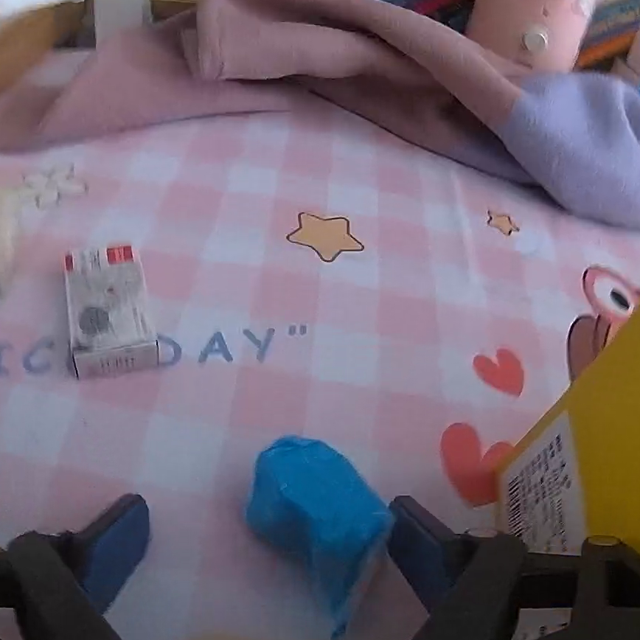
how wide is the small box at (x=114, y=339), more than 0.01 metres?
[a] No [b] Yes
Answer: b
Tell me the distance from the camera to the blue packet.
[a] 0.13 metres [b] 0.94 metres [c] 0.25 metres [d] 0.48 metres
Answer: a
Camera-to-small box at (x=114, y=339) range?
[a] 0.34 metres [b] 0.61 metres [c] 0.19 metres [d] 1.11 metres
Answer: c
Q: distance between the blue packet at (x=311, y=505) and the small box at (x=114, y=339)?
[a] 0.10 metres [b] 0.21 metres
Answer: a
